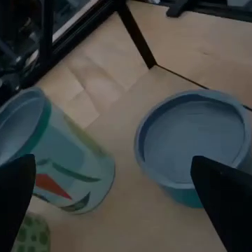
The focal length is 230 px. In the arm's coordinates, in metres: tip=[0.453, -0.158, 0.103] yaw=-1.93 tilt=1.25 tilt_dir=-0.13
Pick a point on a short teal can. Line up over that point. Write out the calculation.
Short teal can: pixel (194, 146)
Going straight down, the gripper lands at: (172, 219)
Offset right in the picture: about 0.032 m
Offset up in the picture: about 0.025 m
Picture right, in the arm's axes = (cos(yaw), sin(yaw)) = (cos(-1.93), sin(-1.93)) = (-0.352, -0.936)
Picture up, in the arm's axes = (-sin(yaw), cos(yaw)) = (0.936, -0.352)
Move = offset right * picture right + offset up * picture up = 0.032 * (-0.352, -0.936) + 0.025 * (0.936, -0.352) = (0.012, -0.039) m
Goal = tip + move = (0.453, -0.158) + (0.012, -0.039) = (0.465, -0.197) m
Length of the move = sqrt(0.012^2 + (-0.039)^2) = 0.041 m
Lined up already (within 0.02 m)? 0.041 >= 0.02, so no
